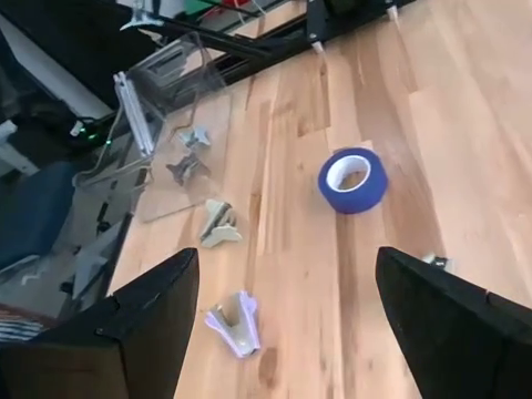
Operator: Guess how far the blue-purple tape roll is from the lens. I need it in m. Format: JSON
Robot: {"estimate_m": 0.329}
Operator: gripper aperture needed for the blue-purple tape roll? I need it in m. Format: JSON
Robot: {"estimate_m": 0.060}
